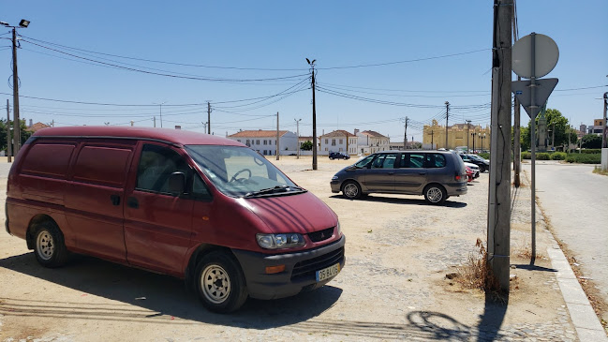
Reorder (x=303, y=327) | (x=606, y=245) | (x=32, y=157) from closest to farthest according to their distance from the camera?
(x=303, y=327), (x=32, y=157), (x=606, y=245)

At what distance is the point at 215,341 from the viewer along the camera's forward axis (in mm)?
3875

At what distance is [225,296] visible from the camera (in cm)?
445

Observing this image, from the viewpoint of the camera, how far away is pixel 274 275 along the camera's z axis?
13.9 ft

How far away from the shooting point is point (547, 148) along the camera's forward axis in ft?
28.3

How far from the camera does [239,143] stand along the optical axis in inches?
236

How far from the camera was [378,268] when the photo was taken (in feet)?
21.3

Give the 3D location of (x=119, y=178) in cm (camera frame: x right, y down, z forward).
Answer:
(-214, 9, 513)

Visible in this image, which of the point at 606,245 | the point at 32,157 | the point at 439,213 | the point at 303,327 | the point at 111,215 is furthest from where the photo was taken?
the point at 439,213

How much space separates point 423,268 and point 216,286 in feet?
11.0

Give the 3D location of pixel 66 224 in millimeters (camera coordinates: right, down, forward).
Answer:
(-2975, 670, 5547)

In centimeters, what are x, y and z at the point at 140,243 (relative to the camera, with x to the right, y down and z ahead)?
(-181, 80, 489)

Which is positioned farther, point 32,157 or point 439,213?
point 439,213

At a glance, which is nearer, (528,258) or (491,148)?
(491,148)

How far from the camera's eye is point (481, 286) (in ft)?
17.8

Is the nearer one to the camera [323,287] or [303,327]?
[303,327]

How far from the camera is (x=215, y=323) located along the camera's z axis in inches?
168

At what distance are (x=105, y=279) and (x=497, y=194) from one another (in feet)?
16.2

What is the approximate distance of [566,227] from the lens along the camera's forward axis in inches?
416

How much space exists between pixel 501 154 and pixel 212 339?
12.4 feet

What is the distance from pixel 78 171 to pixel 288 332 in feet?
11.0

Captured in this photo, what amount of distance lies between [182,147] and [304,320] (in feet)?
7.52

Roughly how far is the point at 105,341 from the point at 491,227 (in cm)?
431
